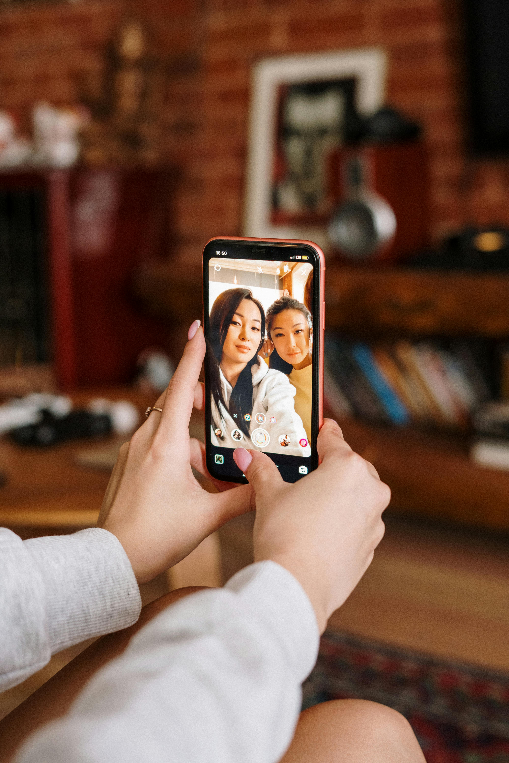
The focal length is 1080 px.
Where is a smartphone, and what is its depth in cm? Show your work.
Location: (262, 352)
Edges: (244, 480), (262, 239)
Size in the image = sqrt((262 - 244)^2 + (480 - 239)^2) = 242 px
Physical size: about 15.2 cm
Distance from the camera = focal length * physical size / size in the image = 1080 * 15.2 / 242 = 67.8 cm
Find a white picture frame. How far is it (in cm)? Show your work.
Location: (266, 124)
Edges: (243, 233), (338, 51)
Size in the image = sqrt((338 - 243)^2 + (233 - 51)^2) = 205 px
Physical size: about 40.8 cm
Distance from the camera = focal length * physical size / size in the image = 1080 * 40.8 / 205 = 214.9 cm
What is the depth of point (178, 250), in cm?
242.3
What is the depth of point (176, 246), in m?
2.424
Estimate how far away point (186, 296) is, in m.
1.978
